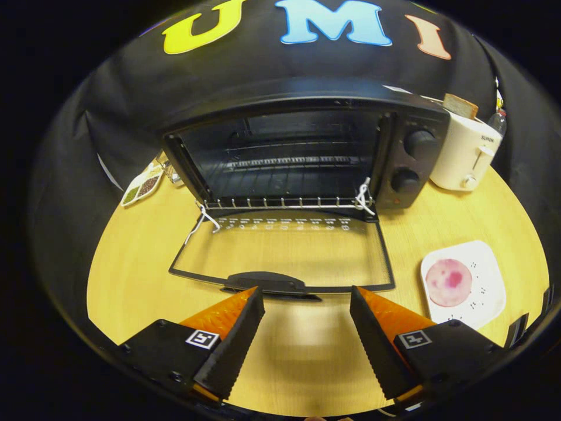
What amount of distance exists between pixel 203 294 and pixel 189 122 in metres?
0.247

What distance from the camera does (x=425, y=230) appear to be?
0.727 ft

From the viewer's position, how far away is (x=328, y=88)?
0.519 ft

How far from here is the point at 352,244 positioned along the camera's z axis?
230 millimetres

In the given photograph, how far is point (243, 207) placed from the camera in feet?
0.855

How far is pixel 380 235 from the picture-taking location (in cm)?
22.7

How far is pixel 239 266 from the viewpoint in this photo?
23.4 cm

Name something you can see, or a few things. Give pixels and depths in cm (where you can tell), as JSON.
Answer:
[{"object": "white plate", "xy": [484, 292]}, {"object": "white toaster", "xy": [464, 155], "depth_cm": 17.7}, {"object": "black toaster oven", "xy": [307, 151], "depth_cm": 33.1}, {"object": "wire rack", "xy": [288, 202]}]

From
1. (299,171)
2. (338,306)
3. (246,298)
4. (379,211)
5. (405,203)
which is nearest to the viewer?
(246,298)

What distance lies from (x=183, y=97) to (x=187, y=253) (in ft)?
1.808

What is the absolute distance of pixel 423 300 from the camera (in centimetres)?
15.0

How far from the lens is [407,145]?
149mm

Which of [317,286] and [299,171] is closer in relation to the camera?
[317,286]

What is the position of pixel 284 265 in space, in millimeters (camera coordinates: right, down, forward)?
(4, 78, 226)

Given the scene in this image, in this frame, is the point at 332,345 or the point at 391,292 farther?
the point at 391,292

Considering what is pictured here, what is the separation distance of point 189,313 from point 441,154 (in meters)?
0.494

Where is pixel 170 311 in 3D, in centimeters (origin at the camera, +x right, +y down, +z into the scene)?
(-17.3, 16.6, 20.0)

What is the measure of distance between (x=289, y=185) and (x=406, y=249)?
20.6cm
